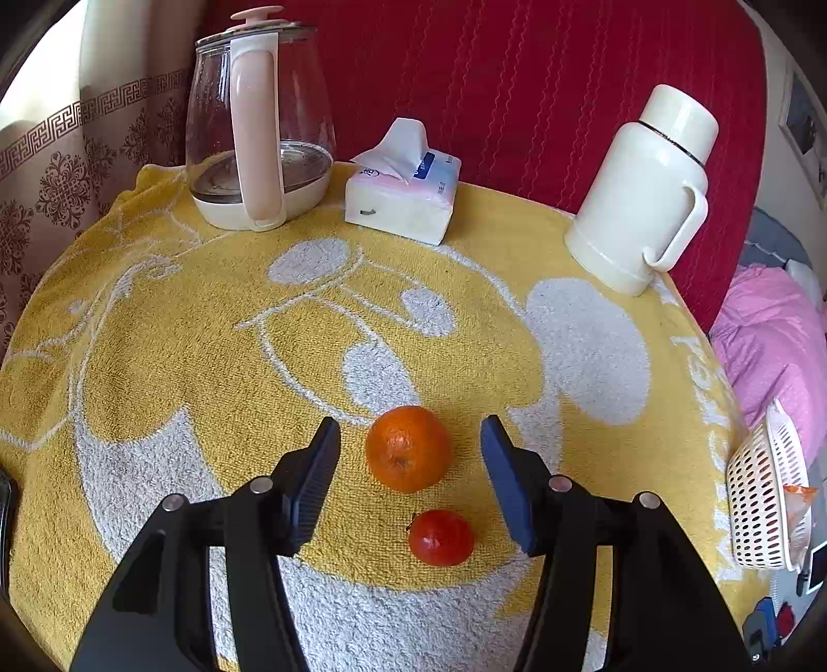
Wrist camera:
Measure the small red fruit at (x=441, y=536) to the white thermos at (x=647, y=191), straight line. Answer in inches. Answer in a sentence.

The distance from the small red fruit at (x=441, y=536) to the white thermos at (x=647, y=191) is 13.1 in.

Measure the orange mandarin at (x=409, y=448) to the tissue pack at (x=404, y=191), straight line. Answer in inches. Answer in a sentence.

The distance from the orange mandarin at (x=409, y=448) to the tissue pack at (x=404, y=191) is 8.1 in.

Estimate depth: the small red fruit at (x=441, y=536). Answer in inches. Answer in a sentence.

The small red fruit at (x=441, y=536) is at a depth of 4.5 in.

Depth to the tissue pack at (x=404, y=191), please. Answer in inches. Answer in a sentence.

The z-distance from the camera to the tissue pack at (x=404, y=191) is 9.5 in.

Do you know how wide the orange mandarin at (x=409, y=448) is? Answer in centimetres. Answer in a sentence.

From the image, the width of the orange mandarin at (x=409, y=448) is estimated at 3.9 cm.

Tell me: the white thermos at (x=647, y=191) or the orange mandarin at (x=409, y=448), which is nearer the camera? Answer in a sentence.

Out of the white thermos at (x=647, y=191) and the orange mandarin at (x=409, y=448), closest to the camera is the orange mandarin.

